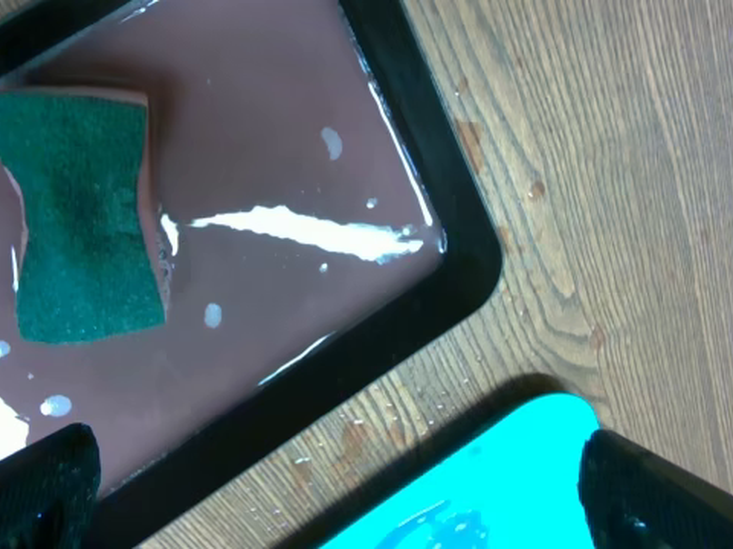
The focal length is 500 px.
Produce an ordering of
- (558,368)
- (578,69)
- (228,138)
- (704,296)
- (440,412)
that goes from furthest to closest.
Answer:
(704,296) > (558,368) > (440,412) > (578,69) > (228,138)

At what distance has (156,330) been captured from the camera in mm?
220

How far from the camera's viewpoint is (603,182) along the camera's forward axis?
0.957ft

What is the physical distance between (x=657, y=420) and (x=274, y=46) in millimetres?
381

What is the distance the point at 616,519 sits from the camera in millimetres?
86

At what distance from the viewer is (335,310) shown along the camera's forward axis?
0.25 meters

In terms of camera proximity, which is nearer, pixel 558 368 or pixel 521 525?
pixel 558 368

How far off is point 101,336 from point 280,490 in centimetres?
14.7

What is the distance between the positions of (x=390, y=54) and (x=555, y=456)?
0.950 feet

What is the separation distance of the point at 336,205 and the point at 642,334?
24.5 cm

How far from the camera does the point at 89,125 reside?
0.535 ft

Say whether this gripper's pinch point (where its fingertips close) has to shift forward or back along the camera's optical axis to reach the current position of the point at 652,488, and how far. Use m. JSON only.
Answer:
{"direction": "back", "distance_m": 0.018}

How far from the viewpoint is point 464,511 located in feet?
1.09

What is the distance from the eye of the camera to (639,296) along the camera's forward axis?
334 mm

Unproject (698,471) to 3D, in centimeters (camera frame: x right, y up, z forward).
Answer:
(28.3, -16.9, 43.5)

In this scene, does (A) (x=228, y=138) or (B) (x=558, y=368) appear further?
(B) (x=558, y=368)

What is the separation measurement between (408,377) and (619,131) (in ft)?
0.60

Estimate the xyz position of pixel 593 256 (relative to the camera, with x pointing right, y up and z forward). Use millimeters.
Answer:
(137, 11, 307)

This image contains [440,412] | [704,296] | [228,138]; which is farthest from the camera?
[704,296]

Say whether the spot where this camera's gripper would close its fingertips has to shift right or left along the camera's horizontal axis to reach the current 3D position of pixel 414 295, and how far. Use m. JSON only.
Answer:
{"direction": "right", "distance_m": 0.030}

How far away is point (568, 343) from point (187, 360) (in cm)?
23.5

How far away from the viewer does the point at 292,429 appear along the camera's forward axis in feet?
0.73

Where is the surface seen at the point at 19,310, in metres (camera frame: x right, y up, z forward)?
(-0.127, -0.013, 0.174)

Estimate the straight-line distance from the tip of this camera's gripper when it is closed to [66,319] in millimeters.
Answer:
137

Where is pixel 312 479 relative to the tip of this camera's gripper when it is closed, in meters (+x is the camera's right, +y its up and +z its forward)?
(-0.026, -0.086, 0.192)

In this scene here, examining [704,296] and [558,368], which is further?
[704,296]

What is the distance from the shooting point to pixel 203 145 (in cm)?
20.2
